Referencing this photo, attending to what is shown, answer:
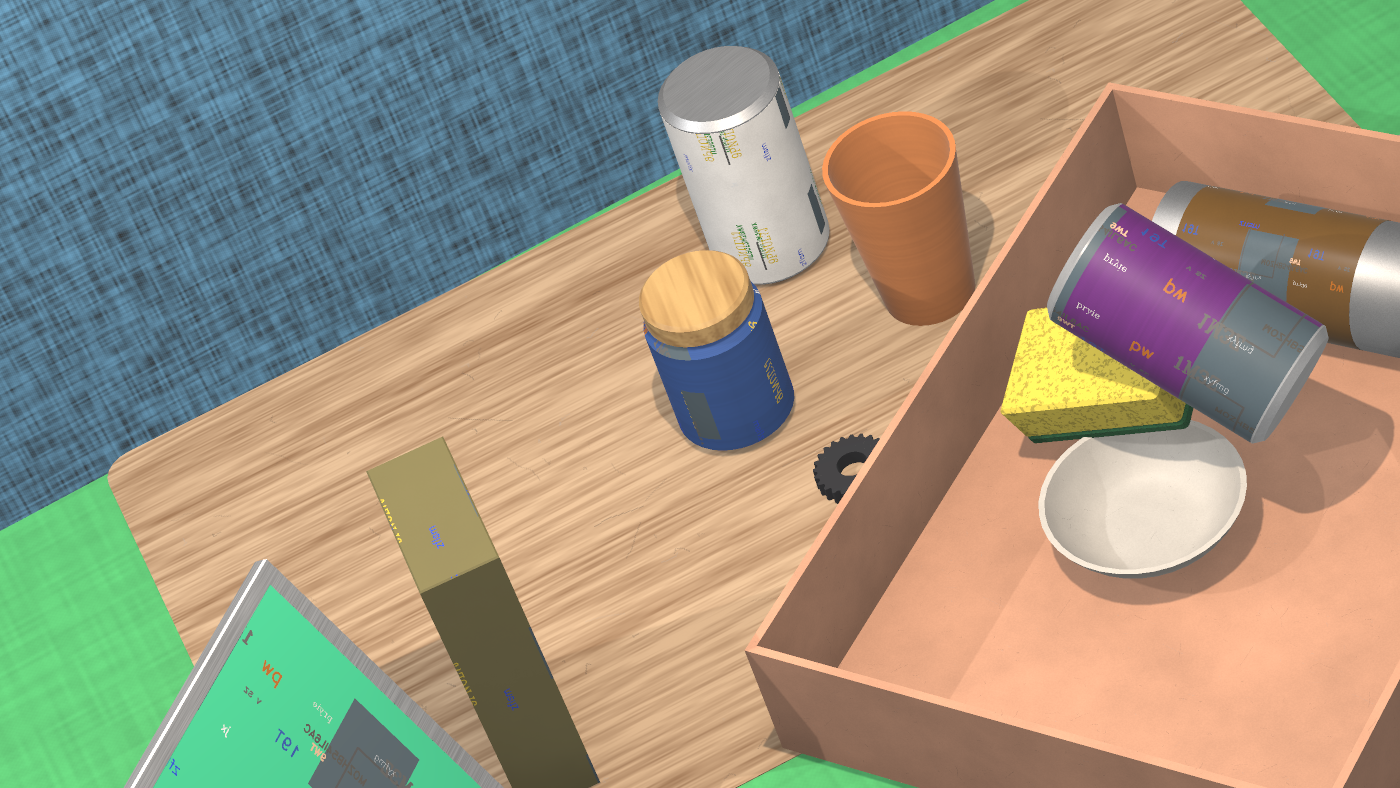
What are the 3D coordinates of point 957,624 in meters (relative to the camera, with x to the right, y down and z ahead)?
(0.126, 0.113, 1.940)

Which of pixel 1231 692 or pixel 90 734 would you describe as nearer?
pixel 1231 692

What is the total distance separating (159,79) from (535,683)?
0.600m

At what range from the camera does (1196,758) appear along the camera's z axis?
1.846m

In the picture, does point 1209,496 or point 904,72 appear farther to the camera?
point 904,72

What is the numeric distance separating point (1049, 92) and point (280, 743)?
2.086 feet

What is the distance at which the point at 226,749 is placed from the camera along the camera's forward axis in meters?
1.783

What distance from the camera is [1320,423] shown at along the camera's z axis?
1.969 meters

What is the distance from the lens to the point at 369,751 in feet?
6.038

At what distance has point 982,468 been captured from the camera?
2007mm

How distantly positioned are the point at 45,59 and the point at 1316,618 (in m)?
0.833

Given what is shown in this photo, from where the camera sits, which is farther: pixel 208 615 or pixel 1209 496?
pixel 208 615

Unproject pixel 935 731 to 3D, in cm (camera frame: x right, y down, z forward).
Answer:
(10.9, 15.6, 183.3)

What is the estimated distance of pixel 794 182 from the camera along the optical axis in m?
2.105

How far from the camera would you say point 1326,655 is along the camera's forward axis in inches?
73.54

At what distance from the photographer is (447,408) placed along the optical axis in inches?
84.39

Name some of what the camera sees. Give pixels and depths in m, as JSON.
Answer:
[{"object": "bowl", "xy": [1143, 500], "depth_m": 1.959}, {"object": "jar", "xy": [715, 350], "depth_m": 2.009}]

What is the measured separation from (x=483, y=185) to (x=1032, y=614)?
2.172ft
